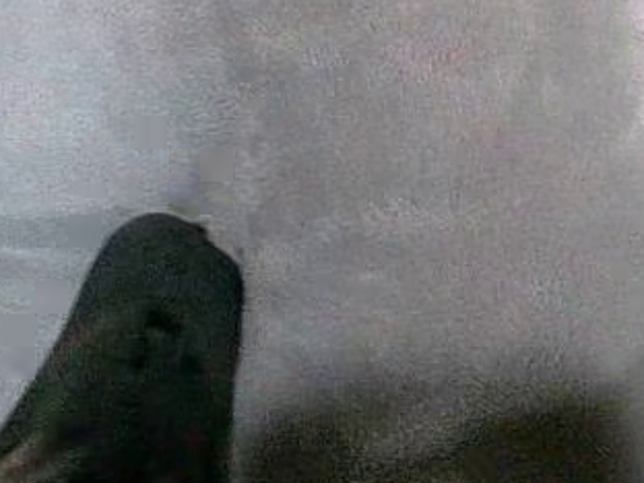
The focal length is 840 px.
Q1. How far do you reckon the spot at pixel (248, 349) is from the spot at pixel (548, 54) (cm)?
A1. It's about 3.9 cm.

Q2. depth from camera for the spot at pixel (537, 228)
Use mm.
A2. I'd estimate 72 mm.

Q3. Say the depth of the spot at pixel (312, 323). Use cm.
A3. 7.7 cm from the camera.

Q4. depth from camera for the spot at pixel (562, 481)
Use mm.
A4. The spot at pixel (562, 481) sits about 73 mm away.

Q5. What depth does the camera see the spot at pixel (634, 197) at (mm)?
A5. Roughly 74 mm.

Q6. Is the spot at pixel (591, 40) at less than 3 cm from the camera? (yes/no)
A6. No

